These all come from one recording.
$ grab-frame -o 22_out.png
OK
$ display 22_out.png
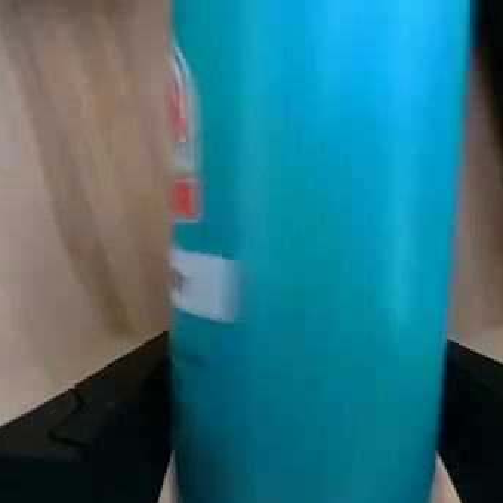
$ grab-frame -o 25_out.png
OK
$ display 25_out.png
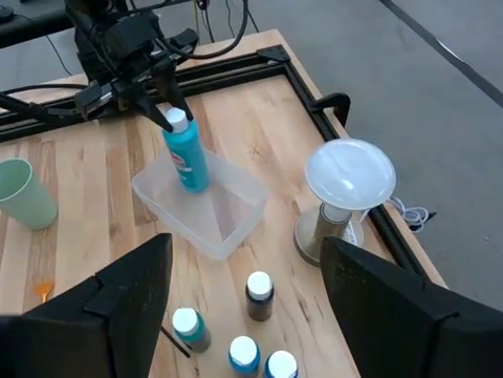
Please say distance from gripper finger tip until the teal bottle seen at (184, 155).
0.385 meters
